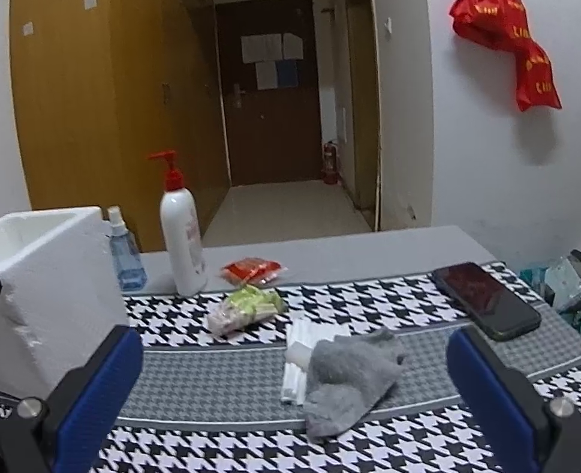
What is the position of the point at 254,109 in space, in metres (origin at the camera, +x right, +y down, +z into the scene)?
(-0.390, -1.362, 3.785)

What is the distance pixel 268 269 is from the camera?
1.696ft

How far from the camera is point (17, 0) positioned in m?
1.101

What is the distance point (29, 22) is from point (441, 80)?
1.831m

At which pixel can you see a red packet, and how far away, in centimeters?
(253, 269), 51.6 centimeters

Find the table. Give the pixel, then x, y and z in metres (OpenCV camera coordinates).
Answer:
(234, 467), at (-0.044, 0.182, 0.246)

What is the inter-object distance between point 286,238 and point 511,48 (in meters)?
1.935

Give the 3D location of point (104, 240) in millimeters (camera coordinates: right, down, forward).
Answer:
(-216, 6, 388)

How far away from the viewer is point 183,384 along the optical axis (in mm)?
340

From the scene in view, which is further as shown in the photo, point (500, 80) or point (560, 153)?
point (560, 153)

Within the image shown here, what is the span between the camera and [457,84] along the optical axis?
48.45 inches

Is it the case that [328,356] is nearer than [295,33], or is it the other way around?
[328,356]

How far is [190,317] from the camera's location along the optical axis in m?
0.454

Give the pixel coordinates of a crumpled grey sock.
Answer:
(351, 380)

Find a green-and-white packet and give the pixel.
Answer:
[245, 307]

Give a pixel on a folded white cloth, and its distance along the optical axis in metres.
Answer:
(300, 359), 0.347 metres

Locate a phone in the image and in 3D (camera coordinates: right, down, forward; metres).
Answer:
(485, 299), at (0.240, 0.079, 0.405)

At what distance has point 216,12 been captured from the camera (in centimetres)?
336.7

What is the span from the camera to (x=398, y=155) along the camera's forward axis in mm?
1797

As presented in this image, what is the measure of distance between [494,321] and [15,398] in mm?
547

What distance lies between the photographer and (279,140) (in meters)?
3.921

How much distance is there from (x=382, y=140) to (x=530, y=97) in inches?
39.42

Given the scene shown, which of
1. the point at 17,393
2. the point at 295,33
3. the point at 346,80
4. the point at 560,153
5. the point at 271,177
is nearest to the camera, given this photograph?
the point at 17,393
